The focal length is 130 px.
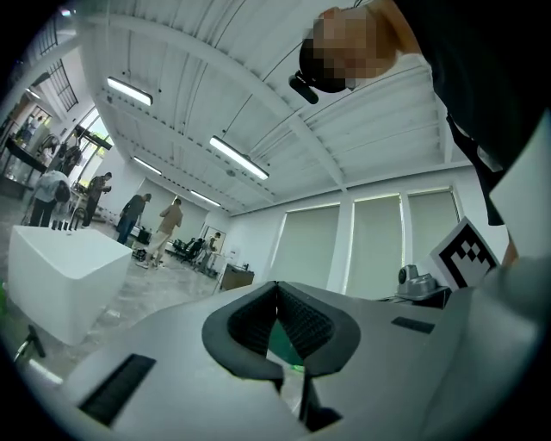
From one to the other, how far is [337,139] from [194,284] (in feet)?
13.841

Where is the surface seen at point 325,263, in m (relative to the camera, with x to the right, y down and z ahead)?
(0.900, 0.798, 2.185)

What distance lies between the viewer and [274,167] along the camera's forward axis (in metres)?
2.558

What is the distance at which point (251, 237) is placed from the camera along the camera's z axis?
4.083 metres

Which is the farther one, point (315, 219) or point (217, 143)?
point (315, 219)

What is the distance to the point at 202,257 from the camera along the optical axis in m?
4.593

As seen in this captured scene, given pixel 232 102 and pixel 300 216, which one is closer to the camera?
pixel 232 102

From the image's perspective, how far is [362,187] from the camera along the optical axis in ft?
6.947

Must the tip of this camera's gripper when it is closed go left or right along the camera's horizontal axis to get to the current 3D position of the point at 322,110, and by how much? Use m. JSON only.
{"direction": "right", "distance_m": 0.578}

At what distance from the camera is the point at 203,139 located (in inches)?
86.28

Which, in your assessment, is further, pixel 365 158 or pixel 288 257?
pixel 288 257

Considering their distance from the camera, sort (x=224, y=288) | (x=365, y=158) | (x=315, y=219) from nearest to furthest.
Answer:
(x=365, y=158) → (x=315, y=219) → (x=224, y=288)

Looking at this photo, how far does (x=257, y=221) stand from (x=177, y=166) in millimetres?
3185

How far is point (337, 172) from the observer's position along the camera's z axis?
6.570 ft

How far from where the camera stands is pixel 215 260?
454.2cm

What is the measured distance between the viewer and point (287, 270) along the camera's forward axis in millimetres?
2711

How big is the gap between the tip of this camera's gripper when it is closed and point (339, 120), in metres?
1.962

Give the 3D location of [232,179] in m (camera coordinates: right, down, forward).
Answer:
(-1.183, -1.111, 3.424)

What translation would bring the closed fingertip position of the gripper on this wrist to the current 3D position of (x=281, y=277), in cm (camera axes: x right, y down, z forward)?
(13.2, 124.3, 264.1)

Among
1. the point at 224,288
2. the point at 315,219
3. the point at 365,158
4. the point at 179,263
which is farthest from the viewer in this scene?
the point at 179,263

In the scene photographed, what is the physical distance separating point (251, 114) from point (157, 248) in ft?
11.245

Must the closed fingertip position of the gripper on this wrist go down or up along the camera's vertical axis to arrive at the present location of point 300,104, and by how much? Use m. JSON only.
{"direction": "up", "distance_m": 1.481}

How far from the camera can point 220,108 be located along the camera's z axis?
5.031 ft

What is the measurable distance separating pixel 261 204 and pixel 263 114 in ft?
9.655

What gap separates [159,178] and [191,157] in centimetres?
255.4

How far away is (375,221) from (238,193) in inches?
148.86

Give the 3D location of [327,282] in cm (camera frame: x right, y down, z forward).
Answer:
(83.8, 99.4, 187.1)
